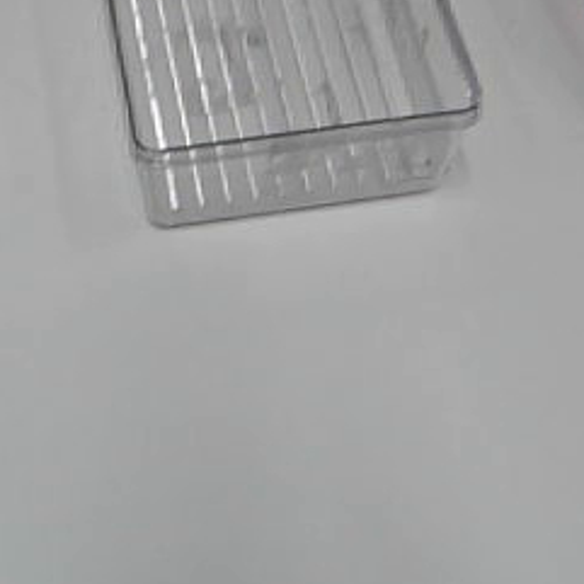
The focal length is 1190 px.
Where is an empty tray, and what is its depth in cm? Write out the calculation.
Pixel: (284, 49)
Opposite edges: (122, 67), (453, 21)
Span in pixels = √((453 − 122)² + (67 − 21)²) = 334 px
Physical span ≈ 14.1 cm
Distance from the camera = focal length × physical span / span in pixels = 1190 × 14.1 / 334 = 50.2 cm
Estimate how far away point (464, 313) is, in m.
0.463
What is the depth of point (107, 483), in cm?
42.7
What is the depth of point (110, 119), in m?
0.505
